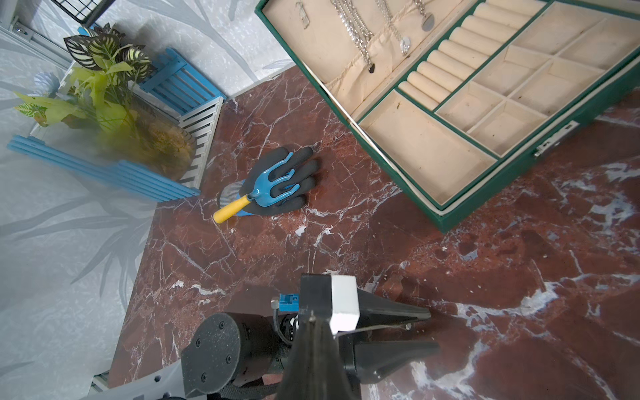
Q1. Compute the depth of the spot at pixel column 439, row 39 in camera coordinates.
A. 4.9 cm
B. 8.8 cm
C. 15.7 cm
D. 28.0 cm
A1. D

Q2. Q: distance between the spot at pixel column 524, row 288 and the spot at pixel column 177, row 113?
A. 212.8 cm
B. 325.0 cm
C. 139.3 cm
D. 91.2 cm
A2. D

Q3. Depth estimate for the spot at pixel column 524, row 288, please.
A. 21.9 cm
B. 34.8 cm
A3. A

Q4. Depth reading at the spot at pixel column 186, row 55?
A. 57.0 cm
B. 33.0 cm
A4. A

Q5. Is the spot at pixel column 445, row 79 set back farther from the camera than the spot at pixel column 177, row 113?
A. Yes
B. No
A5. B

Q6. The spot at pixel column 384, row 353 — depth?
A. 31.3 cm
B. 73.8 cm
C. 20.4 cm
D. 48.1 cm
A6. C

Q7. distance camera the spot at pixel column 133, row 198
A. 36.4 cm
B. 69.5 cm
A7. B

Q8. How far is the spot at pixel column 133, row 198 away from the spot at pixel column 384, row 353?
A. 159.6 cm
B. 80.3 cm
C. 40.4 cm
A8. B

